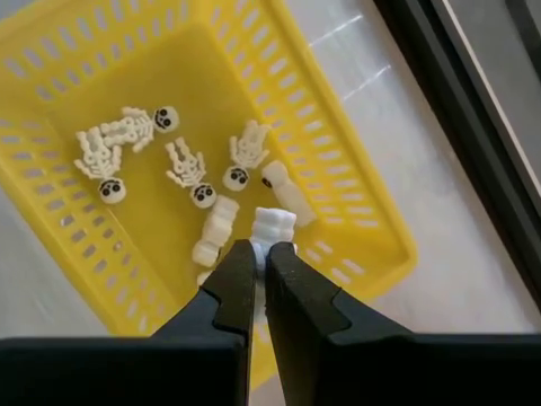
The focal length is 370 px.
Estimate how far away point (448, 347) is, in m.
0.036
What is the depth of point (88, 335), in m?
0.180
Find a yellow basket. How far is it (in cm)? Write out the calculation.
Pixel: (43, 68)
Endpoints: (40, 239), (328, 82)
Size in the image = sqrt((328 - 40)^2 + (239 - 82)^2) = 328 px
True size: about 11.5 cm
Distance from the camera = focal length * true size / size in the image = 370 * 11.5 / 328 = 13.0 cm
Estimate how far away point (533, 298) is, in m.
0.234
